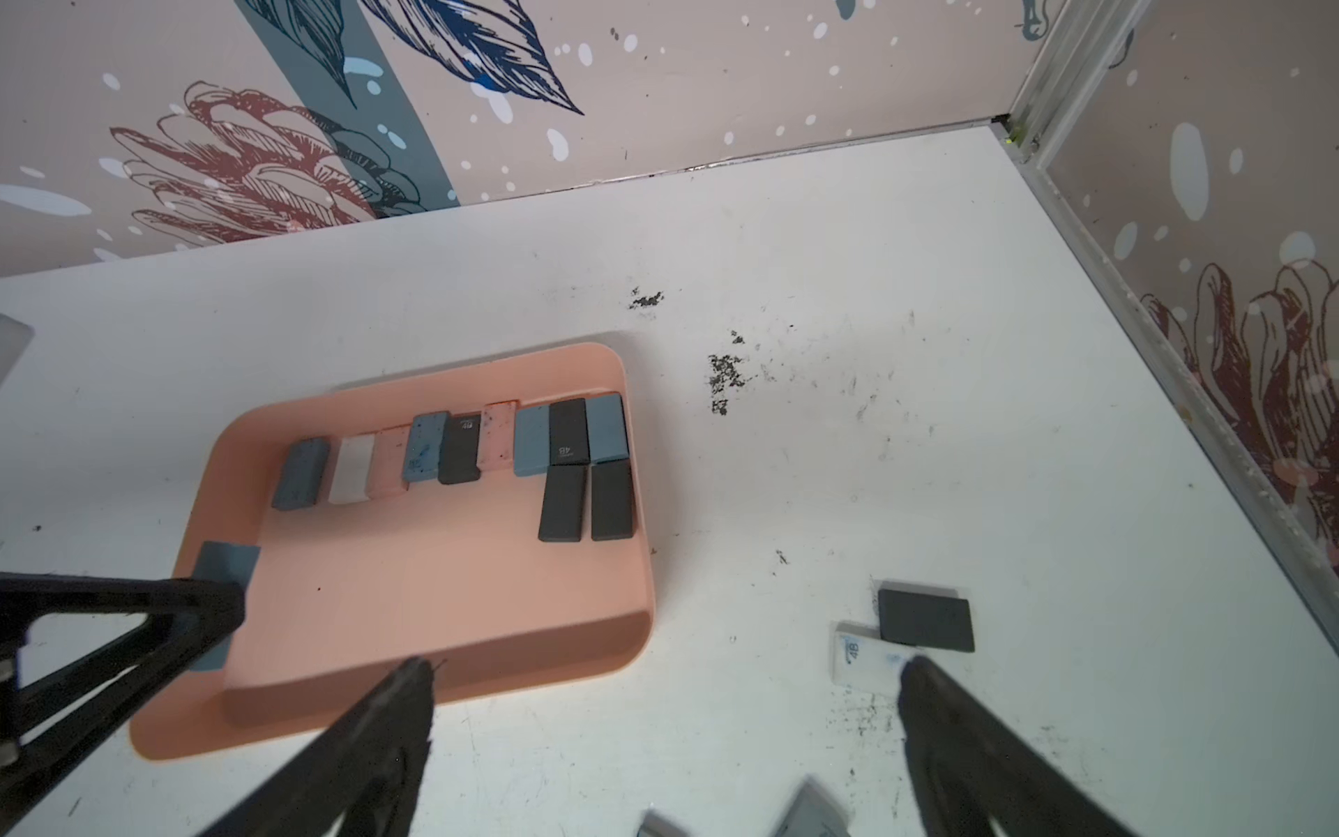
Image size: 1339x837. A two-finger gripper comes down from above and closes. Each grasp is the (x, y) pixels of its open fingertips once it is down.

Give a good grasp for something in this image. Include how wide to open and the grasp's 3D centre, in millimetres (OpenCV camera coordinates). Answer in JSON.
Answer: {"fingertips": [[550, 646], [559, 714]], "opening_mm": 32, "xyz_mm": [-60, 134, 255]}

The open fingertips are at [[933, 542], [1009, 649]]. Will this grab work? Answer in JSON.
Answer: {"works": false, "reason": "slips"}

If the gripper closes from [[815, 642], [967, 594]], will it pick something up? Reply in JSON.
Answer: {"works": true}

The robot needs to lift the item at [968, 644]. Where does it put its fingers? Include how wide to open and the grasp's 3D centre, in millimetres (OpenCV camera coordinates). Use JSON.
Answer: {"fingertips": [[862, 573], [920, 678]], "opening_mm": 54, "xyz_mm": [124, 108, 260]}

